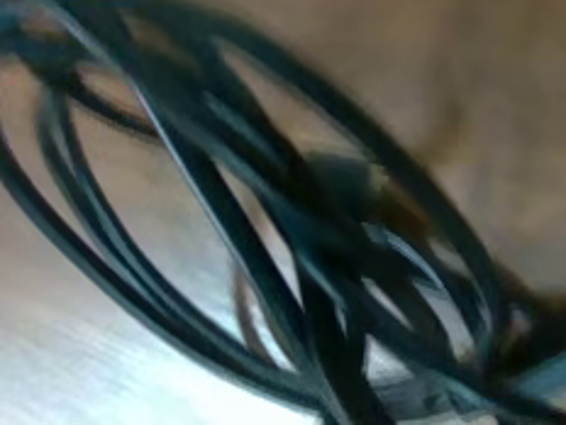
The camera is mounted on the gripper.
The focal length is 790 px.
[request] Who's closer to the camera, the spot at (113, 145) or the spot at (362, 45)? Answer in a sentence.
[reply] The nearer one is the spot at (362, 45).
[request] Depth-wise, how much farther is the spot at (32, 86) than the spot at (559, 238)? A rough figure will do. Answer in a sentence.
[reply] Depth difference is 17 centimeters.
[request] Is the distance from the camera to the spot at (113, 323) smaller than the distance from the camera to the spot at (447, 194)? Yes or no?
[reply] No
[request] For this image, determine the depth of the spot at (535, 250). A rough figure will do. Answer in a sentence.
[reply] The camera is 21 centimeters from the spot at (535, 250).
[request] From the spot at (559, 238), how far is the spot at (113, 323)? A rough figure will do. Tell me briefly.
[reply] Approximately 21 centimeters.
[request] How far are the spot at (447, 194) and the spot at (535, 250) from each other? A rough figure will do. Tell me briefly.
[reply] 3 centimeters or so.
